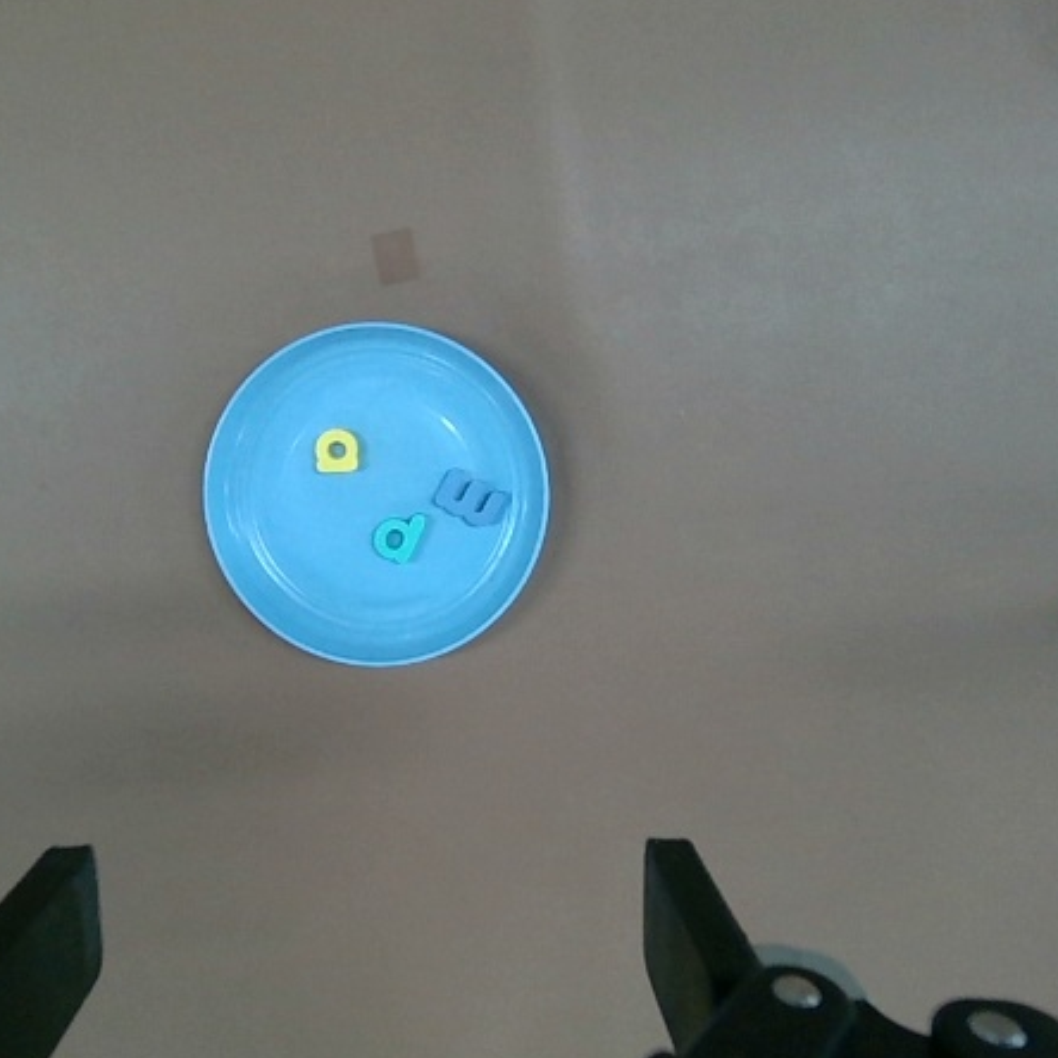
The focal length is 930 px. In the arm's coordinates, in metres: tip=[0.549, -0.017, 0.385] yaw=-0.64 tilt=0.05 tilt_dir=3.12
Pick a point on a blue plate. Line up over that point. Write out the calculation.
Blue plate: at (308, 542)
Going straight down, the gripper lands at: (446, 537)
Offset right in the picture ≈ -0.082 m
Offset up in the picture ≈ -0.002 m
Picture right, in the arm's axes = (cos(yaw), sin(yaw)) = (cos(-0.64), sin(-0.64)) = (0.802, -0.597)
Picture up, in the arm's axes = (-sin(yaw), cos(yaw)) = (0.597, 0.802)
Move = offset right · picture right + offset up · picture up = -0.082 · (0.802, -0.597) + (-0.002) · (0.597, 0.802) = (-0.067, 0.047) m
Goal = tip + move = (0.549, -0.017) + (-0.067, 0.047) = (0.482, 0.030) m
Length of the move = √((-0.067)² + 0.047²) = 0.082 m
Lined up before the move (within 0.02 m)? 0.082 ≥ 0.02, so no
